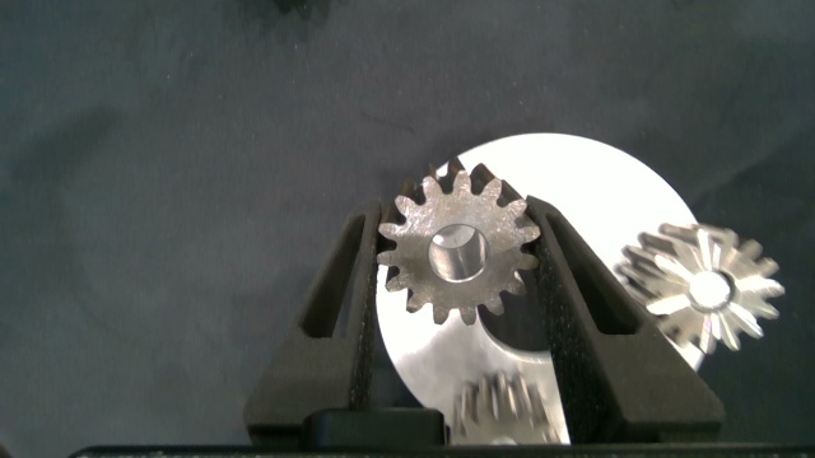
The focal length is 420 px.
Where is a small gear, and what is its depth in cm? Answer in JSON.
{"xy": [462, 271], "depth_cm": 10.9}
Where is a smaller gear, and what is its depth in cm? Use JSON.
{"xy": [499, 419], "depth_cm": 16.9}
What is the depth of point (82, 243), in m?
0.21
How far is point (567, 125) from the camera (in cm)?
17.1
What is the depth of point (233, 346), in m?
0.21
